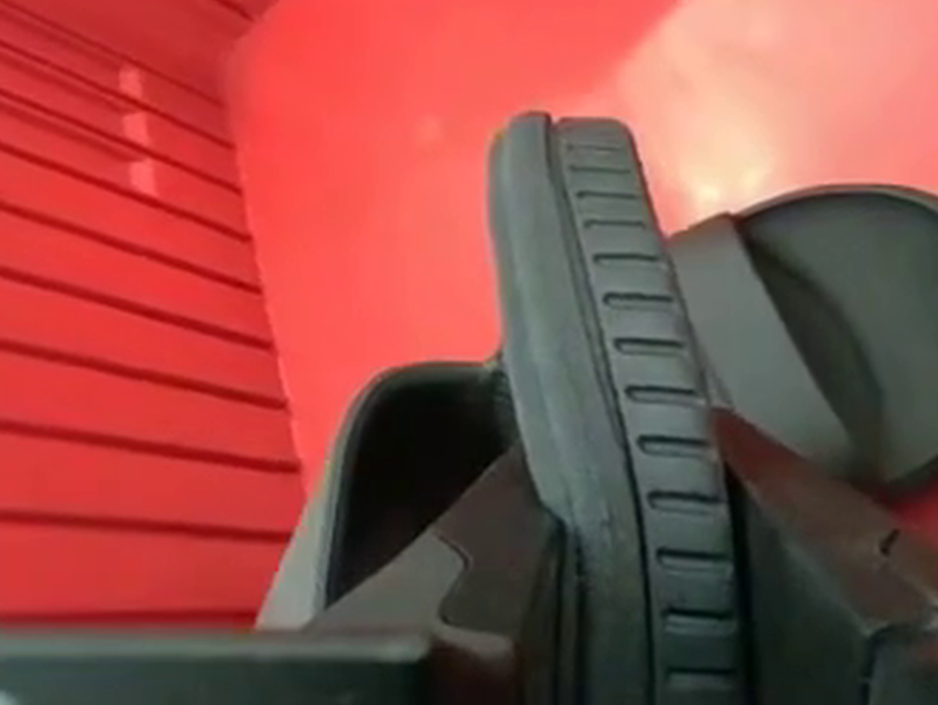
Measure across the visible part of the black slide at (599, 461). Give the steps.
Actual span ≈ 1.7 cm
Edge pixels: (529, 471), (715, 446)
Apparent span = √((715 - 529)² + (471 - 446)²) = 188 px
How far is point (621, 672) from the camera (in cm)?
7.7
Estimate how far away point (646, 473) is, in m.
0.08
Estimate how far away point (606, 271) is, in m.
0.10
